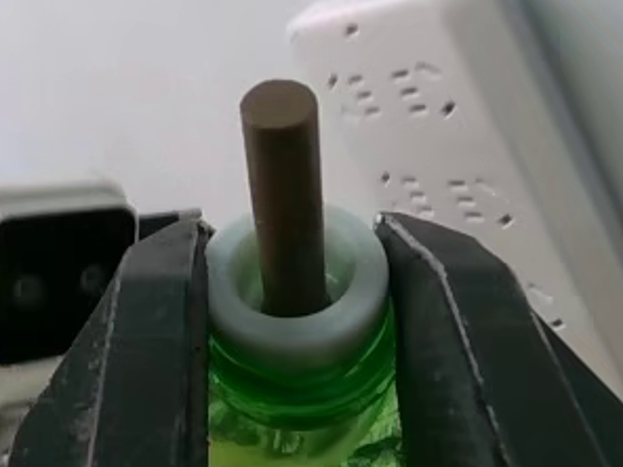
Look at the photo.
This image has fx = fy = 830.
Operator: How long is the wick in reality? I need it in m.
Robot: Estimated 0.026 metres.
